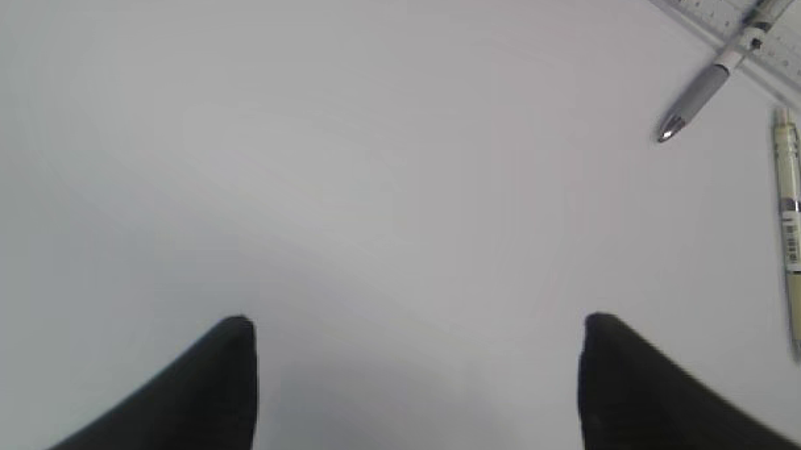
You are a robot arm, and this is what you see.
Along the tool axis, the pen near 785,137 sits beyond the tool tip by 10 inches.
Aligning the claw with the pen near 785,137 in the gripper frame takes 8 inches right and 1 inch down.
